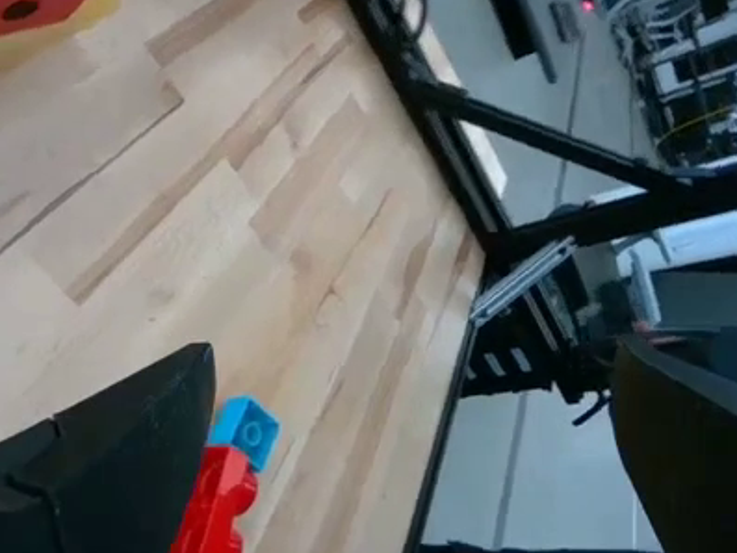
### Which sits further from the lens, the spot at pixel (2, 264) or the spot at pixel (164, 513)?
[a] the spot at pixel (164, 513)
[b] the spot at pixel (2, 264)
[b]

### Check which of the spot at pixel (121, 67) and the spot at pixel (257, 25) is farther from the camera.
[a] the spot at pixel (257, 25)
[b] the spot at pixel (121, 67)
[a]

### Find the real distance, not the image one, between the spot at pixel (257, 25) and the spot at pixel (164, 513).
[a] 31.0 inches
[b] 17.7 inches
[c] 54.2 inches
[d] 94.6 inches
[b]

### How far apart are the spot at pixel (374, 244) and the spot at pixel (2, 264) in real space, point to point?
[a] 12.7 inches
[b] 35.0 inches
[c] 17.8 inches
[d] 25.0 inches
[a]

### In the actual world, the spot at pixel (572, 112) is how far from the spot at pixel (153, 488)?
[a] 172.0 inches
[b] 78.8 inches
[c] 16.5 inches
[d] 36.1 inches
[a]

